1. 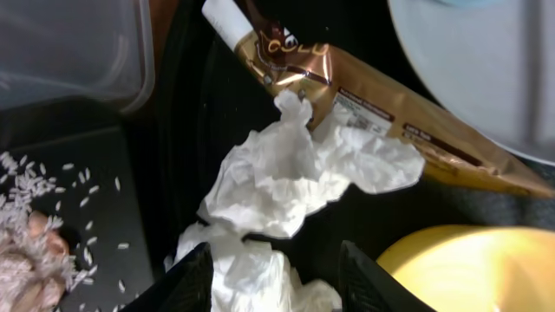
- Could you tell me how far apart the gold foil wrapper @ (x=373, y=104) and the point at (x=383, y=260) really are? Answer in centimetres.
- 8.0 cm
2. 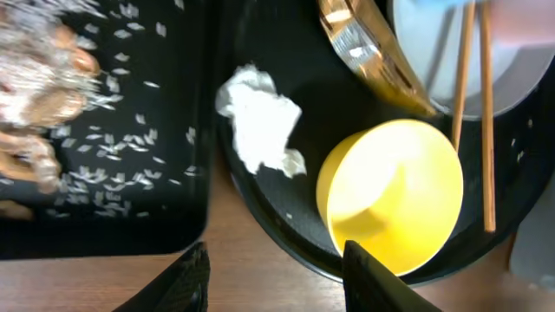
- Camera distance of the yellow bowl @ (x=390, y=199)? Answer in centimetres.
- 26.1 cm
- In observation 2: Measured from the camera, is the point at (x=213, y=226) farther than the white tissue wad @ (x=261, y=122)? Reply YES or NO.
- YES
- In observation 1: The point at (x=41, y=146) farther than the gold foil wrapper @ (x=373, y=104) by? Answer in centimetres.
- 4.5 cm
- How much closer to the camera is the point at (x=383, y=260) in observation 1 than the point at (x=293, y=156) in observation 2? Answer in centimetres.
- 8.3 cm
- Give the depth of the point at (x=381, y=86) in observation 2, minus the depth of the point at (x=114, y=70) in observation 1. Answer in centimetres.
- 5.9 cm
